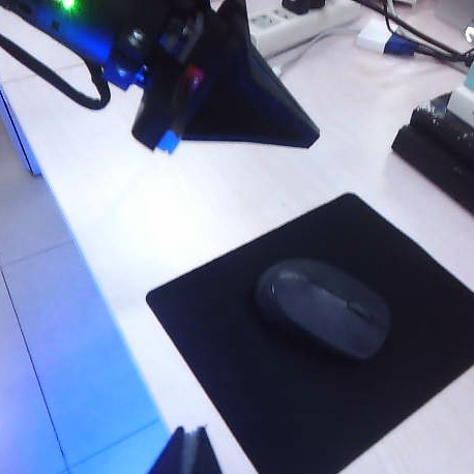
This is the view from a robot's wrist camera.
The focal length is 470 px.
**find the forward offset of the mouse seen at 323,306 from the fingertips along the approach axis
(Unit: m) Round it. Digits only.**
0.20

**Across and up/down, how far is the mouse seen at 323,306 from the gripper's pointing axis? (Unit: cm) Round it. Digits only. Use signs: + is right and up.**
[+7, -12]

